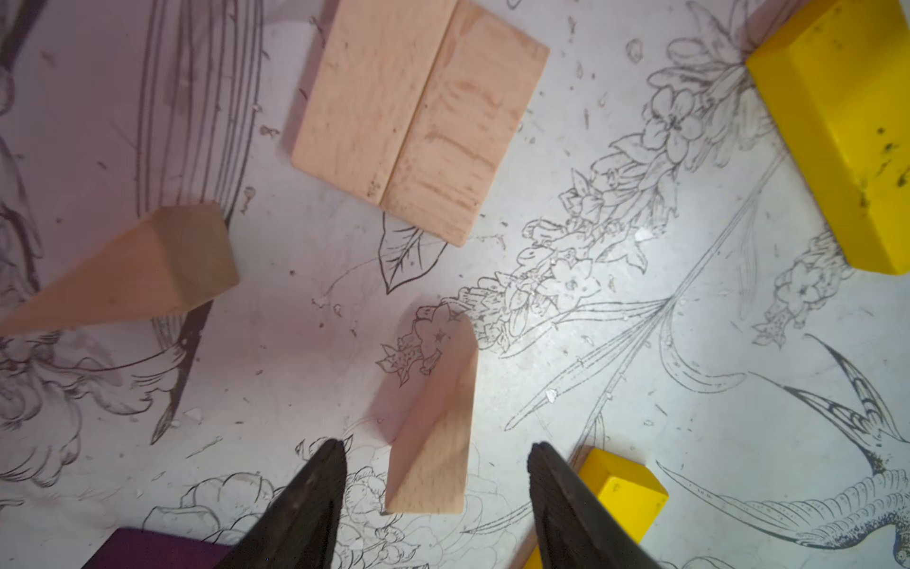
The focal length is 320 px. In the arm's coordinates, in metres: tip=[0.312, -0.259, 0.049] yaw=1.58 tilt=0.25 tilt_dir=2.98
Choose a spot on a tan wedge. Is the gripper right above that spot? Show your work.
Tan wedge: at (433, 428)
Spot straight below the gripper: (439, 439)
Gap right in the image ≈ -0.002 m
Gap up in the image ≈ 0.003 m
Image right, in the arm's axes = (cos(yaw), sin(yaw)) = (cos(1.58), sin(1.58)) = (-0.009, 1.000)
Image up, in the arm's axes = (-sin(yaw), cos(yaw)) = (-1.000, -0.009)
Move = gap right · image right + gap up · image up = -0.002 · (-0.009, 1.000) + 0.003 · (-1.000, -0.009) = (-0.003, -0.002) m
Goal = tip + move = (0.312, -0.259) + (-0.003, -0.002) = (0.309, -0.261) m
Length of the move = √((-0.003)² + (-0.002)²) = 0.004 m
Lined up (within 0.02 m)? 0.004 < 0.02, so yes
